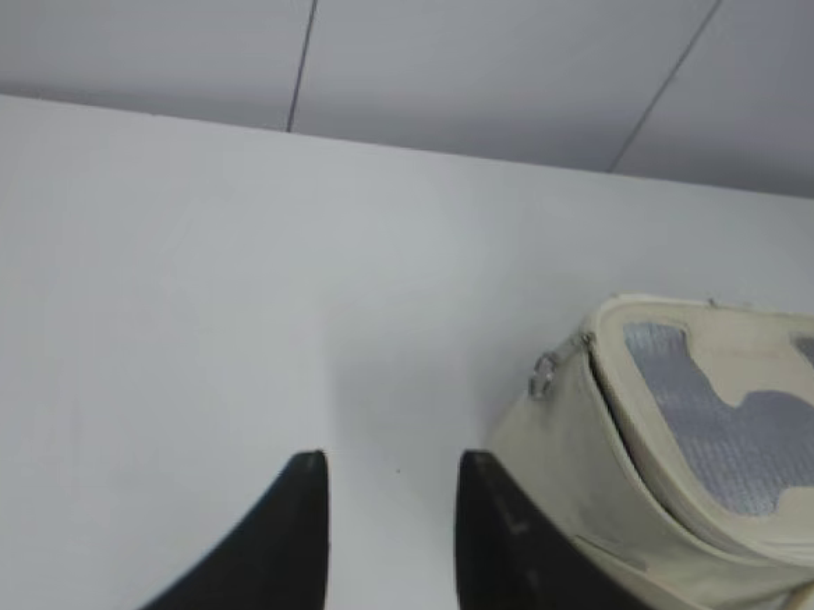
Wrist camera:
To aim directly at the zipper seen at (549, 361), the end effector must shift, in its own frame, down.
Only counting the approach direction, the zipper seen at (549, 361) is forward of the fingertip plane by 24.4cm.
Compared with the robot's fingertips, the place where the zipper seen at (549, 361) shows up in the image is higher.
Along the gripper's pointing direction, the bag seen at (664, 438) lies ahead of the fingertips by 17.8cm.
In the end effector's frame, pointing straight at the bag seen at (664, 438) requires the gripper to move down.
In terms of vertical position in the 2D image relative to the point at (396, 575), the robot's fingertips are further up.
